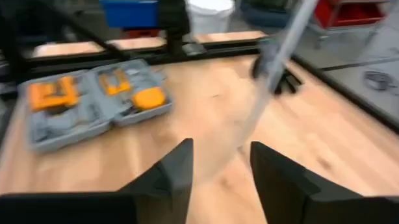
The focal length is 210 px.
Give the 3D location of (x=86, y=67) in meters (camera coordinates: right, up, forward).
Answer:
(-0.272, 0.108, 0.510)

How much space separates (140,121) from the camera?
0.408 metres

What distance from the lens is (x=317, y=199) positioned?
0.055 m

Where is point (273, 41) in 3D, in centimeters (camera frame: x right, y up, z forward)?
(22.5, 21.2, 63.0)

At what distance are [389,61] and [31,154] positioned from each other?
3624 mm

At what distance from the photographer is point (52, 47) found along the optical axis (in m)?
0.583

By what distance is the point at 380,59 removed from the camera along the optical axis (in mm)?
2653

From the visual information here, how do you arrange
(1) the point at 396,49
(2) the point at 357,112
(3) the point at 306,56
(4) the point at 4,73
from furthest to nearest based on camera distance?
1. (1) the point at 396,49
2. (3) the point at 306,56
3. (2) the point at 357,112
4. (4) the point at 4,73

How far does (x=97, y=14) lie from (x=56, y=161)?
281.9 cm

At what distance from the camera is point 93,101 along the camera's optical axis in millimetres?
413

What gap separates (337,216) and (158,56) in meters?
0.571

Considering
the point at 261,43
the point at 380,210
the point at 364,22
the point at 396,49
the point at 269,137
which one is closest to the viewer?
the point at 380,210

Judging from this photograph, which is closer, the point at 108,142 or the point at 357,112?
the point at 108,142

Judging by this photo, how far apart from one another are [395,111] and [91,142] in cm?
247.1

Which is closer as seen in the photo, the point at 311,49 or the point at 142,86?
the point at 142,86

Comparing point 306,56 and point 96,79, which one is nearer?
point 96,79

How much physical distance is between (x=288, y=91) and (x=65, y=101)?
0.500 meters

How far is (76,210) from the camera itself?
0.035 meters

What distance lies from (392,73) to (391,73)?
0.094 feet

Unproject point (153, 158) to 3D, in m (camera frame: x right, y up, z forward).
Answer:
(-0.077, -0.076, 0.350)

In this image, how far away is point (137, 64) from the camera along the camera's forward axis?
1.732ft

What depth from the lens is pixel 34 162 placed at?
32.5 cm

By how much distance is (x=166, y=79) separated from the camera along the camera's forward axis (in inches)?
20.85
